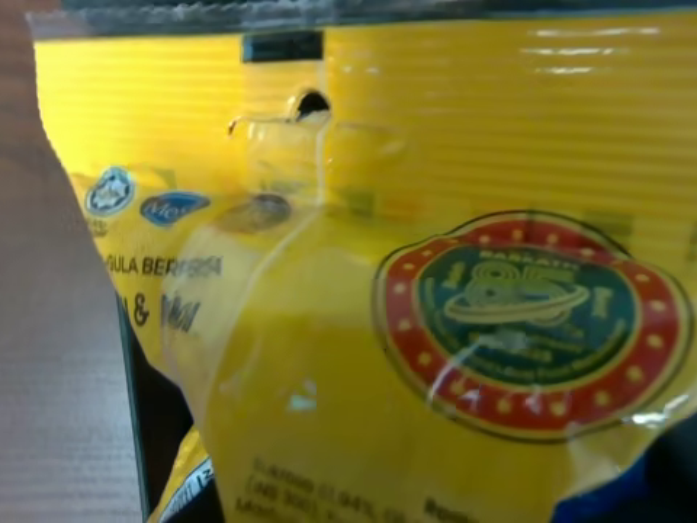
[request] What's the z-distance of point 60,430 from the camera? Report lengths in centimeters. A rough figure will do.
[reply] 20 cm
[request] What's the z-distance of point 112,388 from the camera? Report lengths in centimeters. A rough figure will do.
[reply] 20 cm
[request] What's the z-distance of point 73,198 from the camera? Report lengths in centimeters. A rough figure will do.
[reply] 19 cm
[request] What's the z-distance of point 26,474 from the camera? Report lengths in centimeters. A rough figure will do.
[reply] 20 cm
